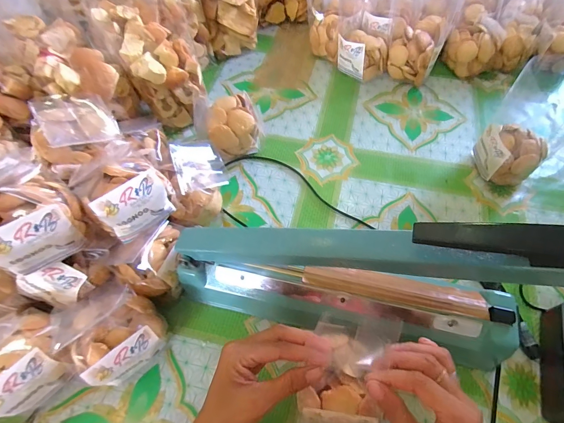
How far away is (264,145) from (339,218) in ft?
0.600

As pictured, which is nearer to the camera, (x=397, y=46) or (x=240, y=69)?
(x=397, y=46)

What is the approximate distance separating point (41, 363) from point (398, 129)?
596 mm

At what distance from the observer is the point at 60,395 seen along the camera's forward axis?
39.5 cm

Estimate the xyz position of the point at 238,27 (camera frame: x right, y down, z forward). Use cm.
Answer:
(-8.3, -36.7, 65.6)

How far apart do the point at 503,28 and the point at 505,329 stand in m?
0.567

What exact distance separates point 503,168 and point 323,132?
0.298 metres

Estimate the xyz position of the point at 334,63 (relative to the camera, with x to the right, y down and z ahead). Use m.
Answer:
(0.112, -0.308, 0.664)

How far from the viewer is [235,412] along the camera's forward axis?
0.272m

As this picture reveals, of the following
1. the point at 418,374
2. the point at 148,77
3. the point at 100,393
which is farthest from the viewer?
the point at 148,77

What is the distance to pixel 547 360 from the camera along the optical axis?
14.28 inches

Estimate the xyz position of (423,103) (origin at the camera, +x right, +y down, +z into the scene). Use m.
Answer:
(0.277, -0.211, 0.606)

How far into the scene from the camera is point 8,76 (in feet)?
1.659

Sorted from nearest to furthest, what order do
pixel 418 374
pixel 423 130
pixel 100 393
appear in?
pixel 418 374
pixel 100 393
pixel 423 130

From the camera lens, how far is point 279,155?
22.14 inches

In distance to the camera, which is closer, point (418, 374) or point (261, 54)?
point (418, 374)

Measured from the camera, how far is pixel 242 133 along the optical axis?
51.2 cm

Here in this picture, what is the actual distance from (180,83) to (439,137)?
448 millimetres

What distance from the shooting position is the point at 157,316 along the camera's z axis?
401mm

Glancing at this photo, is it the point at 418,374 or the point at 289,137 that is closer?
the point at 418,374

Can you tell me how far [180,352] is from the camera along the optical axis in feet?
1.365

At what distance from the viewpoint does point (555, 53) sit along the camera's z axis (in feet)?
1.917

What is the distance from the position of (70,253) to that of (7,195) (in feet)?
0.265
